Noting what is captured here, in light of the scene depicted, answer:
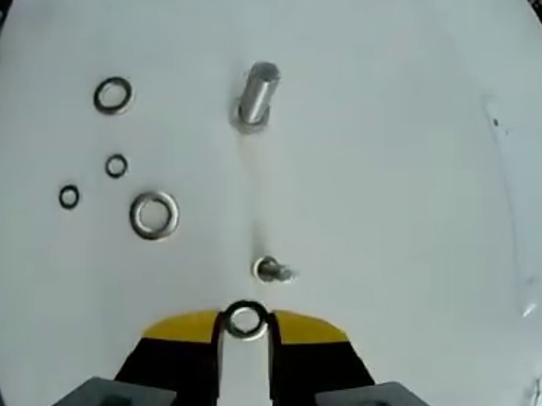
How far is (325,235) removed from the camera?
238 millimetres

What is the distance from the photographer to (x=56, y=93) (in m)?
0.203

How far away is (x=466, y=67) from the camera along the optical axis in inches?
12.98

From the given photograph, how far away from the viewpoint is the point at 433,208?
0.269 meters

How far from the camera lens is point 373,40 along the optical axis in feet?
0.954

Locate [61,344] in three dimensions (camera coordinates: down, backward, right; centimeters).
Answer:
(11.1, -17.5, -15.1)

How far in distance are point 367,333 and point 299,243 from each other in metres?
0.099

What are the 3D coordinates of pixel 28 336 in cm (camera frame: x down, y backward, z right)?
(11.0, -16.8, -18.1)

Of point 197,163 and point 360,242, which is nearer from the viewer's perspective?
point 197,163

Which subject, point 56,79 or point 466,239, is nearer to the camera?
point 56,79

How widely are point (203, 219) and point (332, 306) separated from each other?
0.394 feet

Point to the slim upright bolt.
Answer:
(271, 269)

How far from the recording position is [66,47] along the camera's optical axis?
0.210 m

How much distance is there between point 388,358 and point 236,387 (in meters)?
0.131

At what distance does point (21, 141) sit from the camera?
0.189 metres

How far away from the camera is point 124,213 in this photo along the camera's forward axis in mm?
204

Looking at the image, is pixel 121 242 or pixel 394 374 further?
pixel 394 374

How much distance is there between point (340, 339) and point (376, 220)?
0.180m

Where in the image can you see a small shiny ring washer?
(248, 320)
